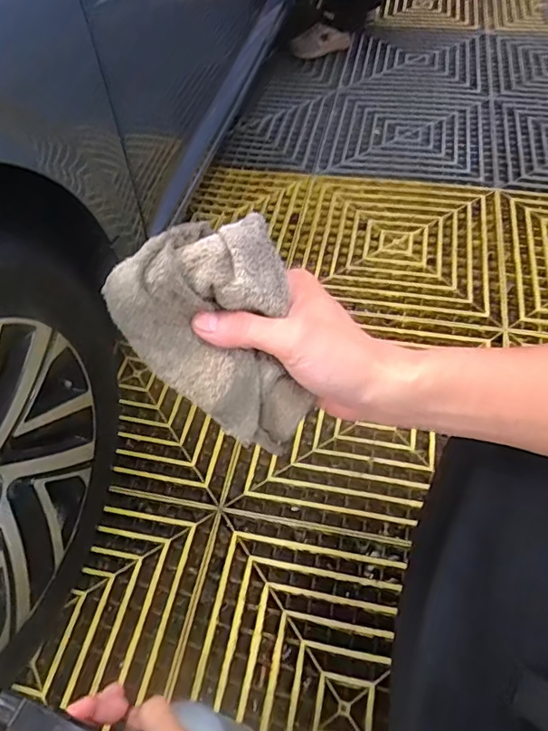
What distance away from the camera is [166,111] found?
4.802 feet

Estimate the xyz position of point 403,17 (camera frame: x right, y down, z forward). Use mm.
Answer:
(524, -1404, 2160)

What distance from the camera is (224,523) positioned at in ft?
3.035

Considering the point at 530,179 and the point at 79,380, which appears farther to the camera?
the point at 530,179

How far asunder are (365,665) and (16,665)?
1.700 ft

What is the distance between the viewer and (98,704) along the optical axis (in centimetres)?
34.4

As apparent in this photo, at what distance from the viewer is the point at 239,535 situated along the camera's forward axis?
0.895 metres

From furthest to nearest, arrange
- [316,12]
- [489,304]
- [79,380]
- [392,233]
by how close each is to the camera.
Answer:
[316,12] → [392,233] → [489,304] → [79,380]

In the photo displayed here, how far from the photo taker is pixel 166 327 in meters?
0.322

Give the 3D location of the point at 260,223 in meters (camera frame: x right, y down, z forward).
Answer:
(-0.008, -0.082, 0.308)

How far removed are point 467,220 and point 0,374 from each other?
3.532ft

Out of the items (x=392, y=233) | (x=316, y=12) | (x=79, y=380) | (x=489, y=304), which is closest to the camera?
(x=79, y=380)

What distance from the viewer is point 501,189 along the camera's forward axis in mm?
1293

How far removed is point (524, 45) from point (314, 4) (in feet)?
2.431

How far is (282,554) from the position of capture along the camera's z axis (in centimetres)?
87.2

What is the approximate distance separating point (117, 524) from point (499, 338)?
2.636 ft

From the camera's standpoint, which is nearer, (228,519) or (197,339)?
(197,339)

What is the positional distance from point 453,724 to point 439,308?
87.0cm

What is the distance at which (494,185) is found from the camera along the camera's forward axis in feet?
4.284

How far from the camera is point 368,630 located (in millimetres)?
789

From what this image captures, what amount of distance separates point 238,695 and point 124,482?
0.399m

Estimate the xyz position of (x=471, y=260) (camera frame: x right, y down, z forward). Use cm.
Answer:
(44.3, -23.6, 120.0)

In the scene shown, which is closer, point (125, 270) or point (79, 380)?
point (125, 270)
